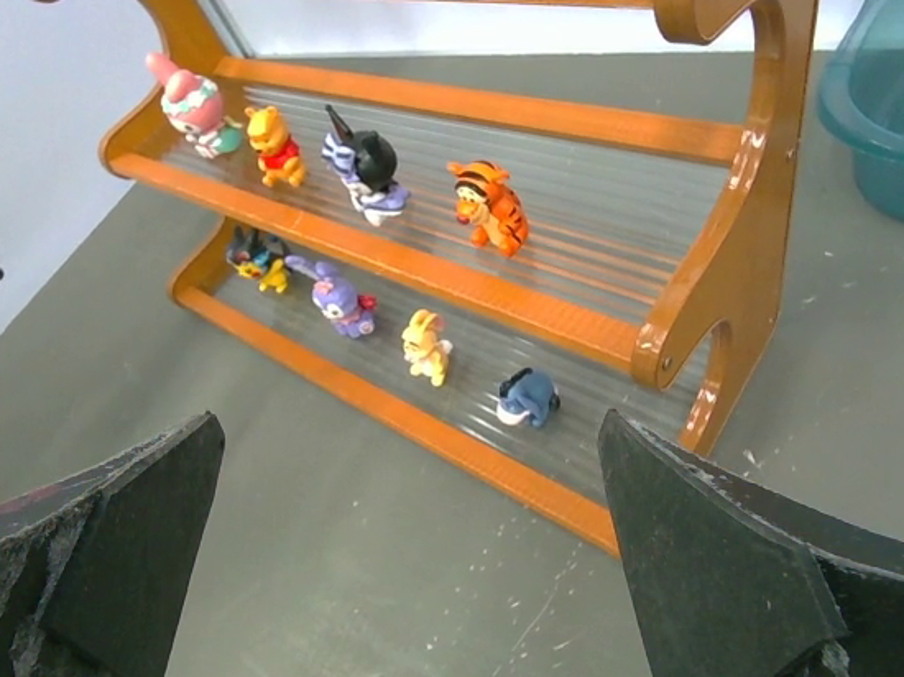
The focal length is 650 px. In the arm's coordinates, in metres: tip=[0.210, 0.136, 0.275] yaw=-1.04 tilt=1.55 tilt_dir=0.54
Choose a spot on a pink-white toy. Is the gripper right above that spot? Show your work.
Pink-white toy: pixel (193, 105)
Spot straight below the gripper: (581, 671)
Offset right in the image: about -0.187 m
Offset up in the image: about 0.333 m
Image right, in the arm's axes = (cos(yaw), sin(yaw)) = (cos(-1.04), sin(-1.04)) = (0.506, -0.862)
Image up, in the arm's axes = (-sin(yaw), cos(yaw)) = (0.862, 0.506)
Move = offset right * image right + offset up * image up = -0.187 * (0.506, -0.862) + 0.333 * (0.862, 0.506) = (0.192, 0.330) m
Goal = tip + move = (0.210, 0.136) + (0.192, 0.330) = (0.402, 0.466) m
Distance to move = sqrt(0.192^2 + 0.330^2) = 0.382 m
Lined up (within 0.02 m)? 0.382 >= 0.02, so no
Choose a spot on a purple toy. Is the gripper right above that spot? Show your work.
Purple toy: pixel (336, 298)
Spot straight below the gripper: (581, 671)
Offset right in the image: about -0.134 m
Offset up in the image: about 0.252 m
Image right, in the arm's axes = (cos(yaw), sin(yaw)) = (cos(-1.04), sin(-1.04)) = (0.506, -0.862)
Image up, in the arm's axes = (-sin(yaw), cos(yaw)) = (0.862, 0.506)
Move = offset right * image right + offset up * image up = -0.134 * (0.506, -0.862) + 0.252 * (0.862, 0.506) = (0.149, 0.243) m
Goal = tip + move = (0.210, 0.136) + (0.149, 0.243) = (0.359, 0.379) m
Distance to move = sqrt(0.149^2 + 0.243^2) = 0.285 m
Lined up (within 0.02 m)? 0.285 >= 0.02, so no
